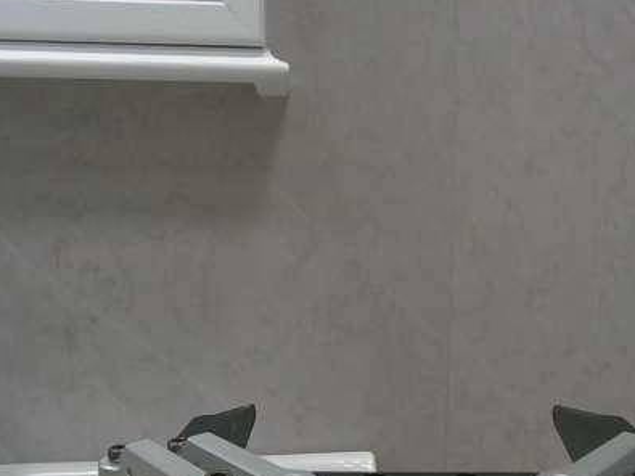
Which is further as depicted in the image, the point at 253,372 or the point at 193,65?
the point at 253,372

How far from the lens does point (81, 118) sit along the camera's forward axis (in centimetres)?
60.5

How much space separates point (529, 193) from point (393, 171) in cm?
14.4

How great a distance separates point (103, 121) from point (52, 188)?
3.16 inches

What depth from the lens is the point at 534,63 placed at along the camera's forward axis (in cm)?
61.3

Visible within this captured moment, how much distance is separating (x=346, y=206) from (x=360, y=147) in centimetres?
6.0

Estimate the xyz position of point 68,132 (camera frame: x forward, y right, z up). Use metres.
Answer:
(0.606, -0.230, 0.097)

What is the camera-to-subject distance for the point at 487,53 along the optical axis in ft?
2.005

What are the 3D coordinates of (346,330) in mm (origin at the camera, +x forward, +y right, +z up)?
(635, 30, -95)

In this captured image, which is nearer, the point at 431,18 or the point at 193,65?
the point at 193,65

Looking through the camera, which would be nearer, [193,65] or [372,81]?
[193,65]

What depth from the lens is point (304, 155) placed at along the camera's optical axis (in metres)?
0.616

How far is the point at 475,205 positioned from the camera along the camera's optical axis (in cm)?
62.6

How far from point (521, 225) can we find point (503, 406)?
0.195 metres

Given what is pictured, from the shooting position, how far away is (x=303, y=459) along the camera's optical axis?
646mm

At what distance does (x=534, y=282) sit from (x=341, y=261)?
20.4 centimetres

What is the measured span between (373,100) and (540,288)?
0.260 meters

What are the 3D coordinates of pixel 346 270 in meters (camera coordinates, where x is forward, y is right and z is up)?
(0.629, 0.030, -0.033)

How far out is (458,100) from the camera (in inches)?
24.23

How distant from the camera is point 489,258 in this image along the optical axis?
63.2 cm

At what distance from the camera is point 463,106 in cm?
61.6
